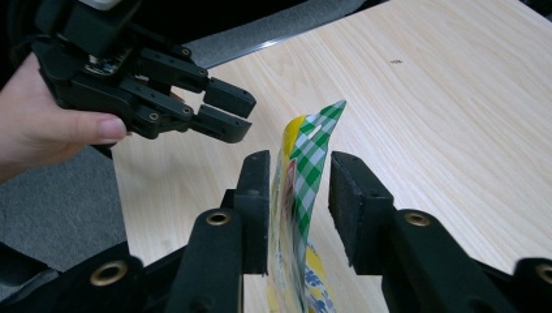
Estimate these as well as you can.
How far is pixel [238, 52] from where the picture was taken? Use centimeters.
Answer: 124.6 centimeters
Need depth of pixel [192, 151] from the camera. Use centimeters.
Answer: 33.4 centimeters
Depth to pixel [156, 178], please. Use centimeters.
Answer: 32.2 centimeters
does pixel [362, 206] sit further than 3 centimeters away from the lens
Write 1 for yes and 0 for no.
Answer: 1
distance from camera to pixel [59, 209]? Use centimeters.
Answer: 99.9 centimeters
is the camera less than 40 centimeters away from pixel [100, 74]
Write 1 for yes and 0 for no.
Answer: 1
